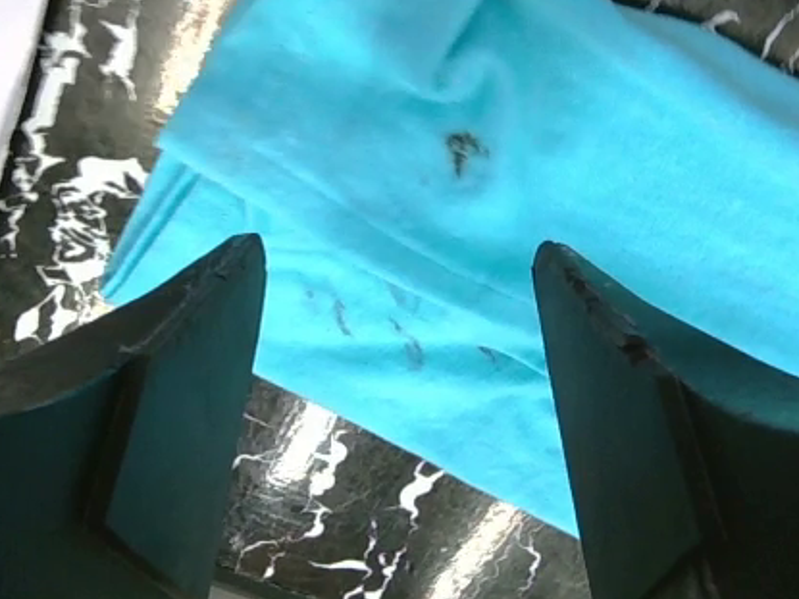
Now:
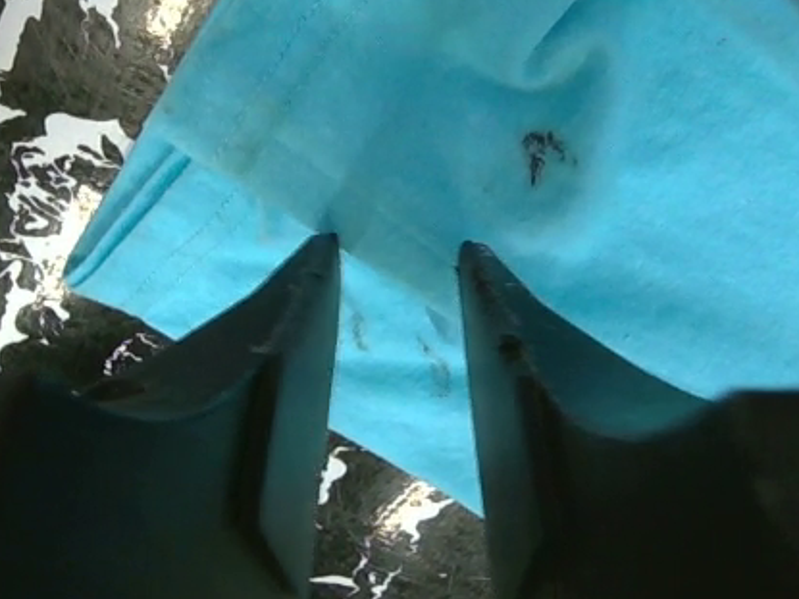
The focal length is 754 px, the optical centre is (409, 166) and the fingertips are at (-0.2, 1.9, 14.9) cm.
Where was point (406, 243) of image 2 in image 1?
[370, 234]
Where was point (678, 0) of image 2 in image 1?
[544, 23]
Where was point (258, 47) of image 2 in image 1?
[237, 81]
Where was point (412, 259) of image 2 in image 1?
[377, 247]
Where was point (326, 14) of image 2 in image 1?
[285, 54]
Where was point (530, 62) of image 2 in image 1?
[439, 80]
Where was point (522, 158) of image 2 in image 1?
[448, 155]
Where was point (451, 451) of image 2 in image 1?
[432, 422]
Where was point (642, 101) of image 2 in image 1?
[534, 102]
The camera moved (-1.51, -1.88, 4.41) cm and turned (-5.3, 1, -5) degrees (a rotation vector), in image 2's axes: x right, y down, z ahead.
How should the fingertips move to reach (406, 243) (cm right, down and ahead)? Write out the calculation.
In image 1: (370, 234)
Lens distortion: small
Without the rotation = (370, 234) rotated by (5.3, -1, 5) degrees = (354, 160)
Parallax in y = 160 - 243 = -83 px
Pixels from centre = 160 - 166 = -6 px
Depth = (focal length × move down - pixels from centre × move ahead) / parallax = (754 × (-1.88) - (-6) × 4.41) / (-83) = (-1417.52 - (-26.46)) / (-83) = -1391.06 / (-83) = 16.8 cm
Right of the camera = (x - centre x) × depth / focal length = (406 - 409) × 16.8 / 754 = -0.1 cm
Down from the camera = (y - centre y) × depth / focal length = (243 - 166) × 16.8 / 754 = 1.7 cm
From the fingertips = (right, down, depth) - fingertips = (-0.1, 1.7, 16.8) - (-0.2, 1.9, 14.9) = (0.1, -0.2, 1.9) cm
Between the fingers? maybe
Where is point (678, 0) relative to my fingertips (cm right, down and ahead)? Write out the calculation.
In image 1: (544, 23)
Lens distortion: small
Without the rotation = (544, 23) rotated by (5.3, -1, 5) degrees = (548, -38)
Parallax in x = 548 - 678 = -130 px
Pixels from centre = 548 - 409 = 139 px
Depth = (focal length × move right - pixels from centre × move ahead) / parallax = (754 × (-1.51) - 139 × 4.41) / (-130) = (-1138.54 - 612.99) / (-130) = -1751.53 / (-130) = 13.5 cm
Right of the camera = (x - centre x) × depth / focal length = (678 - 409) × 13.5 / 754 = 4.8 cm
Down from the camera = (y - centre y) × depth / focal length = (0 - 166) × 13.5 / 754 = -3.0 cm
From the fingertips = (right, down, depth) - fingertips = (4.8, -3.0, 13.5) - (-0.2, 1.9, 14.9) = (5.0, -4.9, -1.4) cm
Between the fingers? no
